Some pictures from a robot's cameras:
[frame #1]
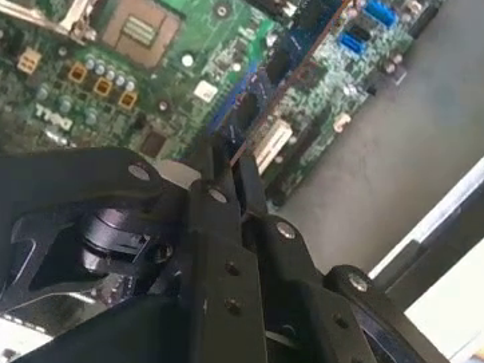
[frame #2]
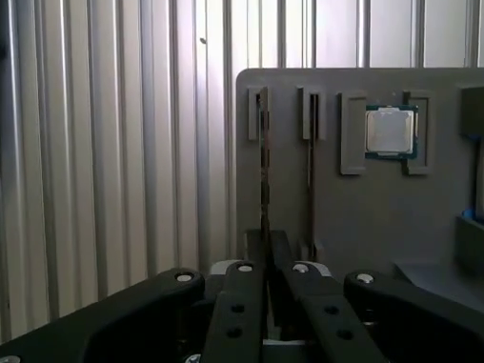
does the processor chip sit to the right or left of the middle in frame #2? right
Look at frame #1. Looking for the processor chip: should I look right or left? left
